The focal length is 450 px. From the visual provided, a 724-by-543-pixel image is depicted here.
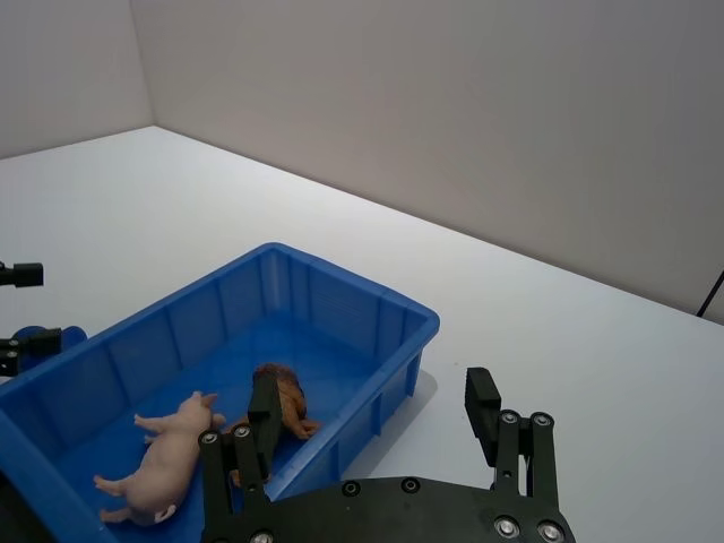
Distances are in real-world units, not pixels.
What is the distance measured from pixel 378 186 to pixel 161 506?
0.49 metres

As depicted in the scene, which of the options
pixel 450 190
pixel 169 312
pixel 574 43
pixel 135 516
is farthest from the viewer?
pixel 450 190

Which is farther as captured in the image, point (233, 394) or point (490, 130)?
point (490, 130)

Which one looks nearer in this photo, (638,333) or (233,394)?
(233,394)

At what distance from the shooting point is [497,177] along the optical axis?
53.6cm

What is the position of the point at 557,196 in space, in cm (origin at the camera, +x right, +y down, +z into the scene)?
(22.5, -8.6, 50.4)

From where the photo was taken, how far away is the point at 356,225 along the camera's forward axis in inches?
23.19

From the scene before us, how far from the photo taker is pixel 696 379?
389 mm

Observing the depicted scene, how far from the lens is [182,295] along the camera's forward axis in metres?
0.34

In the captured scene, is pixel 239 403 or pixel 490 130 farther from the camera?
pixel 490 130

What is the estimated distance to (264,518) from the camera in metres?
0.10

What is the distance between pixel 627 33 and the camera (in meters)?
0.40

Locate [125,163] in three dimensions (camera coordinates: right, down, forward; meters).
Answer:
(-0.384, -0.178, 0.725)

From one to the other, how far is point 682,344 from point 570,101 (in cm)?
26.5

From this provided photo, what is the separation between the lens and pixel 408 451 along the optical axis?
1.042ft

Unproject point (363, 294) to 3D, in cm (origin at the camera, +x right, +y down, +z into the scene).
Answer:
(0.3, 1.8, 36.0)

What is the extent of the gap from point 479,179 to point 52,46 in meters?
0.70

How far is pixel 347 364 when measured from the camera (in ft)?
1.25

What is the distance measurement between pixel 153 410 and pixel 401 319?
200 millimetres

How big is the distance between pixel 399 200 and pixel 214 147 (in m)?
0.37

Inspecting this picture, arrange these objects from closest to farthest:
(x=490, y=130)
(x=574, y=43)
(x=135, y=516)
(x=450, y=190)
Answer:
(x=135, y=516), (x=574, y=43), (x=490, y=130), (x=450, y=190)

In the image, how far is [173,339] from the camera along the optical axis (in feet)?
1.13

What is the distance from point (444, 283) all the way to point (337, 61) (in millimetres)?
331
